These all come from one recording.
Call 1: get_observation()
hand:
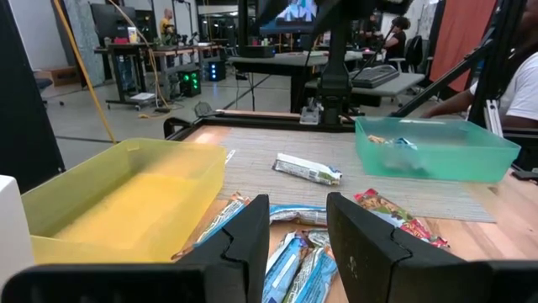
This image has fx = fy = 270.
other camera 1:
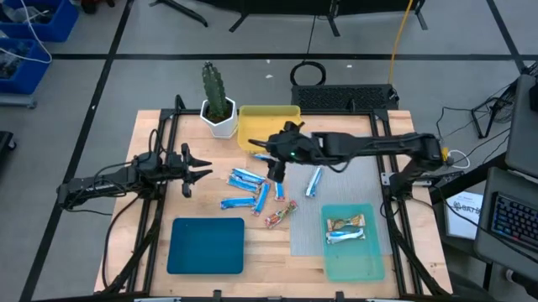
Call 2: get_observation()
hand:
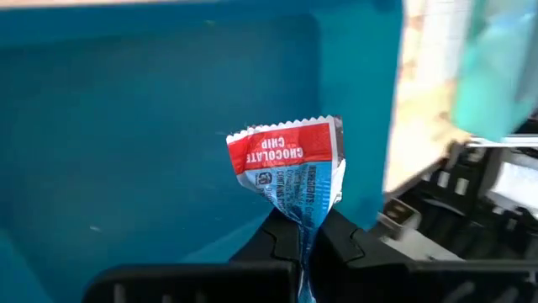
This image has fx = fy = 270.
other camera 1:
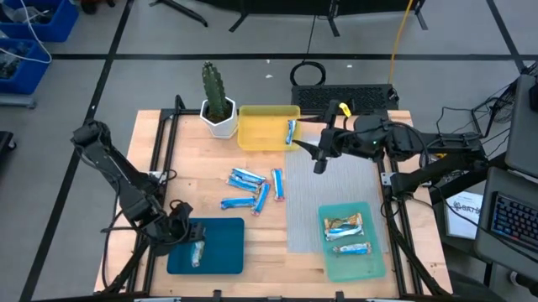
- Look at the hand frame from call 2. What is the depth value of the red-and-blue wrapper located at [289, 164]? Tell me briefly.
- 8.3 cm or so.
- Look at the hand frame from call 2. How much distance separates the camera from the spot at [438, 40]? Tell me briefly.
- Somewhere near 36.3 cm.
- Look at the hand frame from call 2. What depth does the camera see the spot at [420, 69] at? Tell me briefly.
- Roughly 35.2 cm from the viewpoint.
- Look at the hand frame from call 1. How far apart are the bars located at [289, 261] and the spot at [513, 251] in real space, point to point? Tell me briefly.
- It comes to 28.3 cm.
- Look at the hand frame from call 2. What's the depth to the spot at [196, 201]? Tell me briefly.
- About 22.0 cm.
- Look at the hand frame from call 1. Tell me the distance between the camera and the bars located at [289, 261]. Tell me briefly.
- 28.9 cm, roughly.
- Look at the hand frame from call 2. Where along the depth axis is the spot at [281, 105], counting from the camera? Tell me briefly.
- Depth: 23.5 cm.
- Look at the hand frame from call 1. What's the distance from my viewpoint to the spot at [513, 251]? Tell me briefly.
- Looks like 33.2 cm.
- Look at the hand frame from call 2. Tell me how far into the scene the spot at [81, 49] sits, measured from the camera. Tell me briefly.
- Estimated at 14.0 cm.
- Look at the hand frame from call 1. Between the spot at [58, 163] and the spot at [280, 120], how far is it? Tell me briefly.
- It comes to 216.7 cm.
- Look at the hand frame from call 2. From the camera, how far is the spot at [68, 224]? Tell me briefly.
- Around 16.9 cm.
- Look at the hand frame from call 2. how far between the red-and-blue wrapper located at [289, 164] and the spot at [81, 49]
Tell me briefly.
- My estimate is 13.2 cm.
